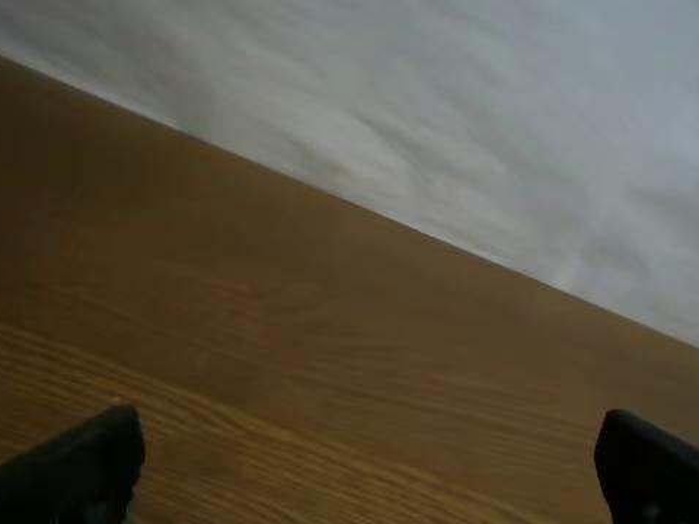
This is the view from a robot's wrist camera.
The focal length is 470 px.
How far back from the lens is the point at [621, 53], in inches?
20.3 inches

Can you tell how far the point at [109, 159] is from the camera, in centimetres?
50.4 centimetres

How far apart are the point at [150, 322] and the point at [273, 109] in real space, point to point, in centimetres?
35.4 centimetres

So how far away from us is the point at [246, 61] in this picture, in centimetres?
57.4 centimetres

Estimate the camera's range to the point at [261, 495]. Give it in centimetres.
26.2 centimetres

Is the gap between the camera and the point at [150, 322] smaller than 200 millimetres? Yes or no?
no

